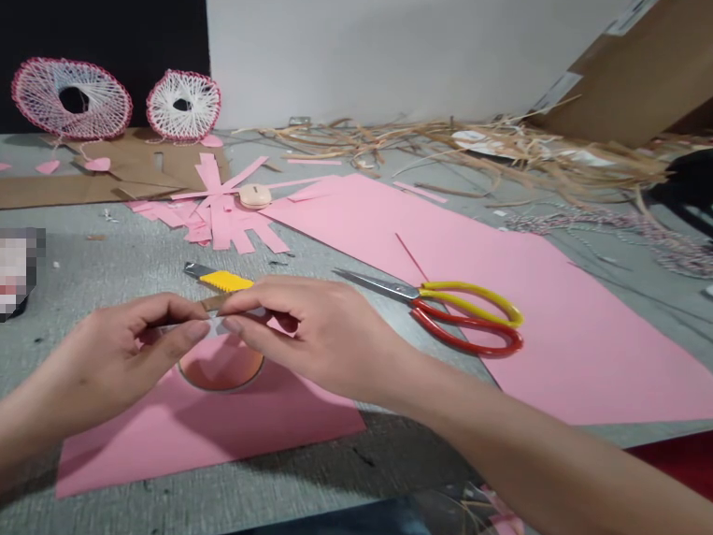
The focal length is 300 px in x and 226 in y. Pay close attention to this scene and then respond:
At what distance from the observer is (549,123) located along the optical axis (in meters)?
0.975

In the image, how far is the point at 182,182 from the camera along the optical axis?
1.383 feet

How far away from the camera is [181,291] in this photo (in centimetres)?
28.8

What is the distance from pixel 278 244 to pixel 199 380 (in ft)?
0.770

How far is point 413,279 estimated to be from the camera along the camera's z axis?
40.6cm

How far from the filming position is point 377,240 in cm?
44.9

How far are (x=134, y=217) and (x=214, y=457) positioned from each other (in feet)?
1.257

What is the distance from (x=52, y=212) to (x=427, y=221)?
0.565 meters

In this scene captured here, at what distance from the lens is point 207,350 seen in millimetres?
252

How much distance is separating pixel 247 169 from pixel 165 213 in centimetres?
21.4

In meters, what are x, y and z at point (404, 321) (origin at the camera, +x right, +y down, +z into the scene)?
(0.045, 0.076, 0.356)

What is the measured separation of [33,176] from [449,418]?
672mm

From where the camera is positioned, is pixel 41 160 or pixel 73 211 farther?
pixel 41 160

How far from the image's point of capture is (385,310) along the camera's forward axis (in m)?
0.360

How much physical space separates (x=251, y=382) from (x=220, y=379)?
2.8cm

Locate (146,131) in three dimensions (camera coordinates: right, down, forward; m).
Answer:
(-0.447, -0.404, 0.533)

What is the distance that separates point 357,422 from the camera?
25.9cm

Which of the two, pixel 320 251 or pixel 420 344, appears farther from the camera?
pixel 320 251

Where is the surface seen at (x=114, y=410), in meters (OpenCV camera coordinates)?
(-0.122, 0.101, 0.123)

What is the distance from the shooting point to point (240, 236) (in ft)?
1.236
